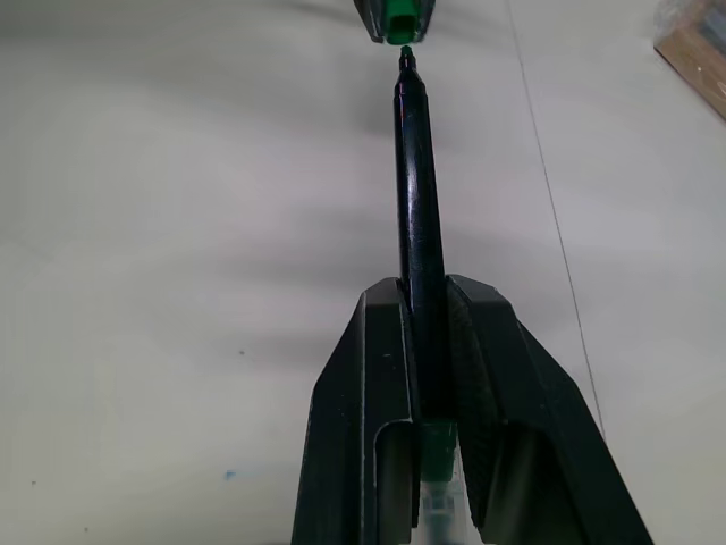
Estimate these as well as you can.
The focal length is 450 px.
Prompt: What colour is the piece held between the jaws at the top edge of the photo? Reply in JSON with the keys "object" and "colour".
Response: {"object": "piece held at the top edge", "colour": "green"}

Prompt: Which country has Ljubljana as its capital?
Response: Ljubljana is the capital of Slovenia.

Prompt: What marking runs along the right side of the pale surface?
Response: A thin, dark, slightly slanted line runs down the right side of the surface.

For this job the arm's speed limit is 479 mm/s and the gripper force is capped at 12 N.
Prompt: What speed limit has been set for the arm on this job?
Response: The arm's speed limit is set to 479 mm/s.

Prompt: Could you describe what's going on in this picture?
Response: Dark gripper jaws hold a black marker-like object pointing up the photo, with its tip close to a green piece held by another set of jaws. Below them is a whitish surface with a few small specks and soft shadows. A brown object with something clear and plastic-looking is partly visible in the top right corner.

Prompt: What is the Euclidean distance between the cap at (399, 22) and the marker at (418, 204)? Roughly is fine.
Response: around 6 centimetres

